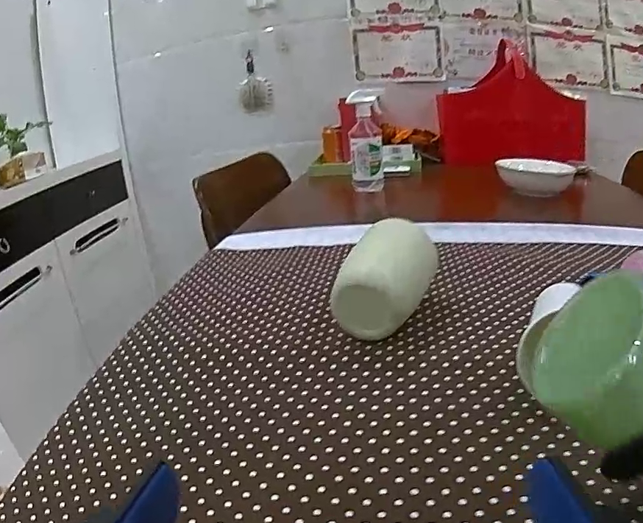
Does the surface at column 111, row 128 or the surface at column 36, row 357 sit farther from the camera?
For the surface at column 111, row 128 versus the surface at column 36, row 357, the deeper object is the surface at column 111, row 128.
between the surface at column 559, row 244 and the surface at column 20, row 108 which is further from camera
Ranking the surface at column 559, row 244 and the surface at column 20, row 108 by depth, the farther comes out as the surface at column 20, row 108.
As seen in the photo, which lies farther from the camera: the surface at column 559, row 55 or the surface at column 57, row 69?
Between the surface at column 57, row 69 and the surface at column 559, row 55, the one that lies farther from the camera is the surface at column 57, row 69.
